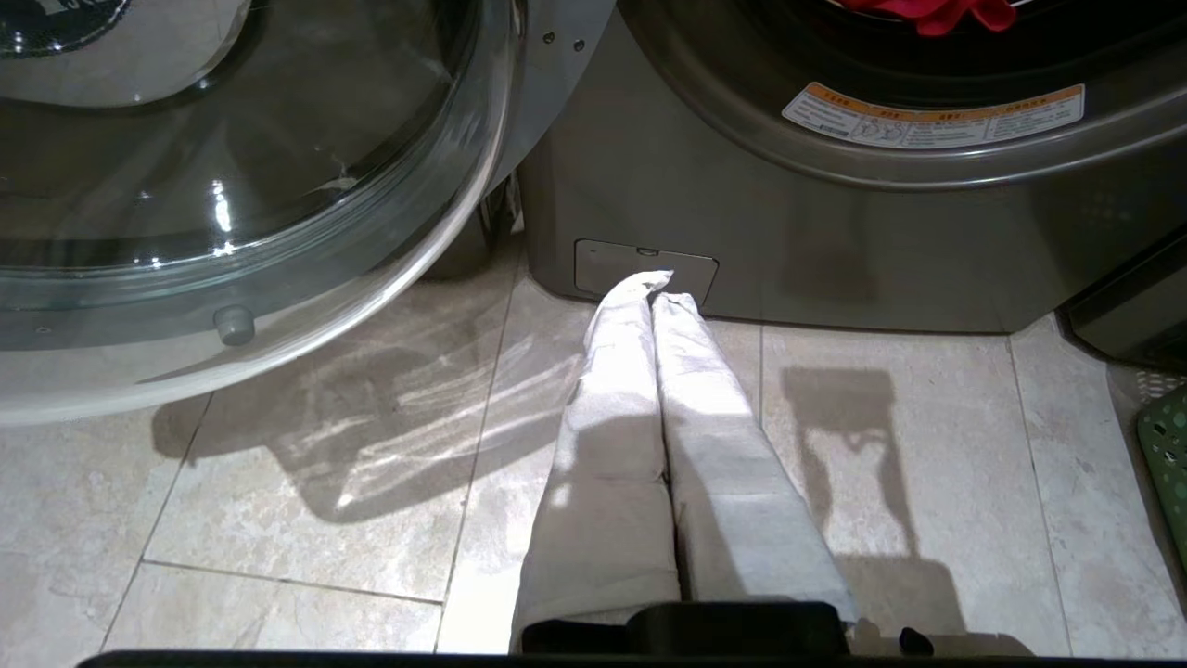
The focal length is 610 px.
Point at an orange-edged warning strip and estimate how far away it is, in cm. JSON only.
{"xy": [931, 117], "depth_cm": 51.1}
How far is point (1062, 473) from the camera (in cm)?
71.7
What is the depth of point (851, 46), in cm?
48.6
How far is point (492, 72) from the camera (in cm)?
34.9
